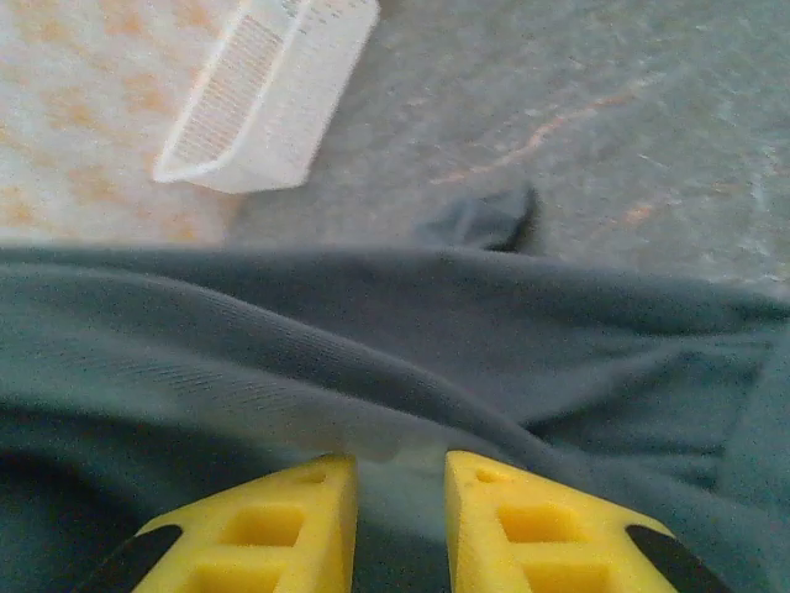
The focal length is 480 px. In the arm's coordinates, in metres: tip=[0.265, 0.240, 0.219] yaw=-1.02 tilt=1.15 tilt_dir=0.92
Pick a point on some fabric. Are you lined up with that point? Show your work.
Fabric: at (168, 377)
Spot straight below the gripper: (672, 544)
Offset right in the image: about -0.021 m
Offset up in the image: about 0.013 m
Image right, in the arm's axes = (cos(yaw), sin(yaw)) = (cos(-1.02), sin(-1.02)) = (0.523, -0.852)
Image up, in the arm's axes = (-sin(yaw), cos(yaw)) = (0.852, 0.523)
Move = offset right * image right + offset up * image up = -0.021 * (0.523, -0.852) + 0.013 * (0.852, 0.523) = (0.000, 0.025) m
Target = tip + move = (0.265, 0.240) + (0.000, 0.025) = (0.265, 0.265) m
Distance to move = sqrt(0.000^2 + 0.025^2) = 0.025 m
Lined up (within 0.02 m)? 0.025 >= 0.02, so no
